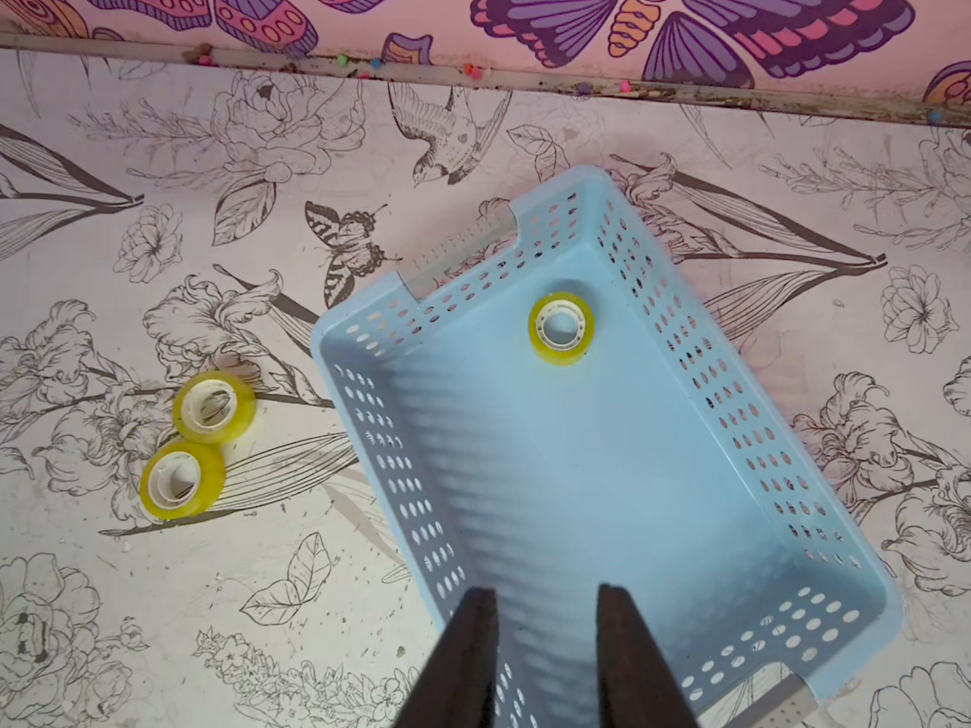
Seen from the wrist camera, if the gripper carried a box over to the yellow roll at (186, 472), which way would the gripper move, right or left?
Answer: left
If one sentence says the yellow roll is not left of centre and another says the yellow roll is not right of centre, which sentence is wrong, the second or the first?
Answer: the first
